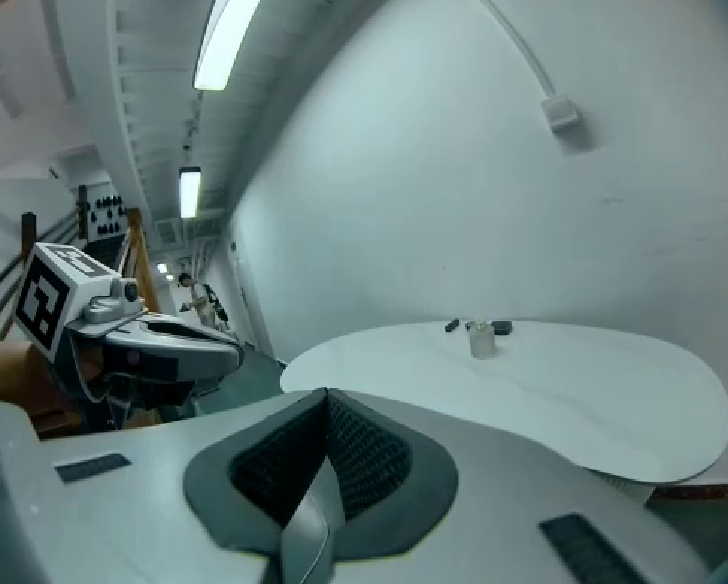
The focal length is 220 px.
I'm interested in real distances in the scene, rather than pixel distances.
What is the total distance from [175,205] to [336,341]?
3082 mm

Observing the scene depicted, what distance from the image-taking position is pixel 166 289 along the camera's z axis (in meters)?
3.663

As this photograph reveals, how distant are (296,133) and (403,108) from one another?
0.836 m

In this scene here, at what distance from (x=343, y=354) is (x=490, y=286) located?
578 millimetres

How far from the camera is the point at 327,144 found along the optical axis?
108.3 cm

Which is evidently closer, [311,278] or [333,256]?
[333,256]

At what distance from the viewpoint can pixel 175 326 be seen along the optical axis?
0.516 ft

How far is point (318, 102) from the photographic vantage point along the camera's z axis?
3.373ft

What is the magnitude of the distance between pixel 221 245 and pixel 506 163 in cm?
415.5

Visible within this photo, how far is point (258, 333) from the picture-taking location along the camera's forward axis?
305.4 centimetres

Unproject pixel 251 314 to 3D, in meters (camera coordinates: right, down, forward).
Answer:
(-1.663, 0.345, 3.075)

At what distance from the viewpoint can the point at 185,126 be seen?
1.253 metres

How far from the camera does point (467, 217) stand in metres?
0.743

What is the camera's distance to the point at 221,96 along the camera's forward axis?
114.7cm

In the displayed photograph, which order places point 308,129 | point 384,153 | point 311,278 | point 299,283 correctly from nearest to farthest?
point 384,153 → point 308,129 → point 311,278 → point 299,283

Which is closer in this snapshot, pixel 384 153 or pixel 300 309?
pixel 384 153

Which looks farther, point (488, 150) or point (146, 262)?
point (146, 262)

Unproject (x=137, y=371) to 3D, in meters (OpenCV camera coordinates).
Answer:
(-0.159, 0.059, 0.110)

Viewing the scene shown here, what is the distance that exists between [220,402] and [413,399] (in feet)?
7.872

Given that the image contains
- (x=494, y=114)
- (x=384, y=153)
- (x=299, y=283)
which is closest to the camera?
(x=494, y=114)

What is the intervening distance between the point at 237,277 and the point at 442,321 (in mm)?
3214

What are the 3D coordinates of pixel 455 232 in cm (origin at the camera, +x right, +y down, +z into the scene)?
(33.6, -21.3, 78.9)

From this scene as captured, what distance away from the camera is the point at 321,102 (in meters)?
1.012
